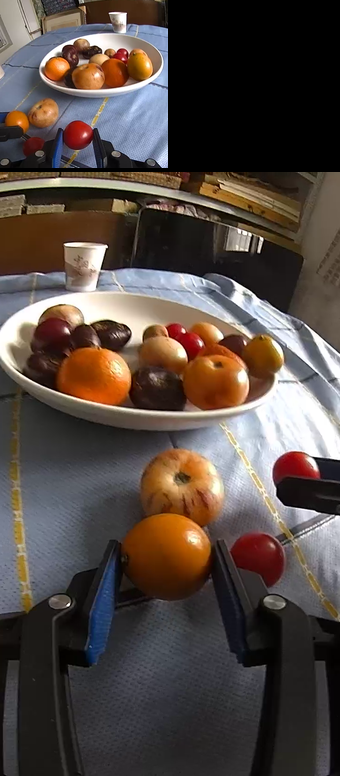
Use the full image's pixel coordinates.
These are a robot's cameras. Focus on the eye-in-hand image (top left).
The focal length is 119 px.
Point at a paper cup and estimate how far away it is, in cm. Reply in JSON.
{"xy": [118, 22], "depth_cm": 35.7}
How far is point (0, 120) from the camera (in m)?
0.159
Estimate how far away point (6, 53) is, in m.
1.141
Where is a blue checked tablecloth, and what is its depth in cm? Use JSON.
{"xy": [164, 120], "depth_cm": 13.1}
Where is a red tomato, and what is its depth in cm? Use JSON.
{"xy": [78, 135], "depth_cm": 10.6}
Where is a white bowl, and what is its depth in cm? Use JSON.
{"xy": [157, 67], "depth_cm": 16.3}
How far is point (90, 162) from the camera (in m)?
0.124
